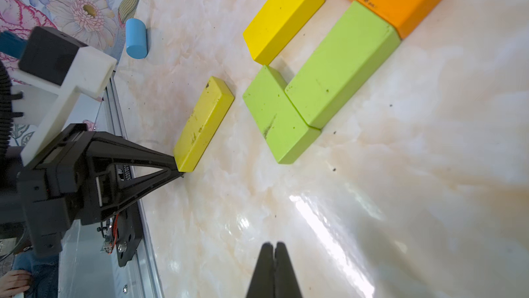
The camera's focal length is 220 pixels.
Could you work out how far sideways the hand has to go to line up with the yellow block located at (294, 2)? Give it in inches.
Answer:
0.4 right
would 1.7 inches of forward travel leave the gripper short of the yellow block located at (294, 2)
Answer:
Yes.
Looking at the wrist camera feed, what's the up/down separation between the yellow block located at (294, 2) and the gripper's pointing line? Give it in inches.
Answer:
3.7 up
